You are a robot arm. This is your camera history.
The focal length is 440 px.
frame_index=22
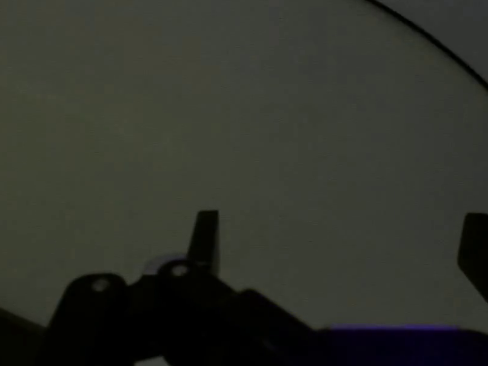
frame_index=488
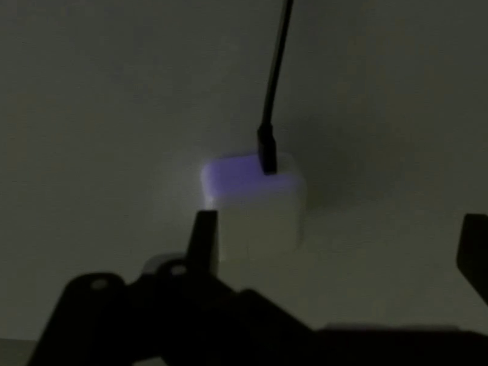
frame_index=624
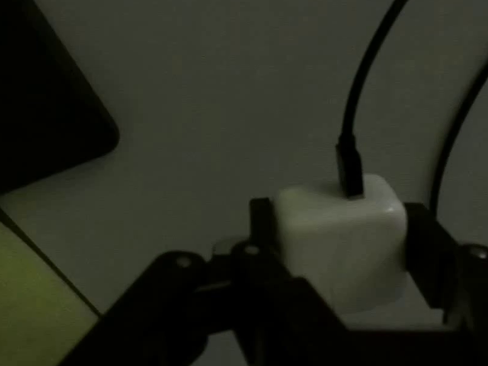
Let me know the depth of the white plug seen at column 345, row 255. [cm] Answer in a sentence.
I'd estimate 15 cm.
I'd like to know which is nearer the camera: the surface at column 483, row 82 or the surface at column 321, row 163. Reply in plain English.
The surface at column 483, row 82, by the look of it.
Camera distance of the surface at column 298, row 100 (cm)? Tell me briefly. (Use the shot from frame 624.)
Around 22 cm.
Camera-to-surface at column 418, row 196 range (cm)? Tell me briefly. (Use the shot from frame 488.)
Approximately 25 cm.
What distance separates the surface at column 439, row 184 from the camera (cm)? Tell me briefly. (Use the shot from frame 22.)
39 cm, roughly.
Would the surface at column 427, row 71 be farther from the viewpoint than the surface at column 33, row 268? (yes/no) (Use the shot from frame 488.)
no
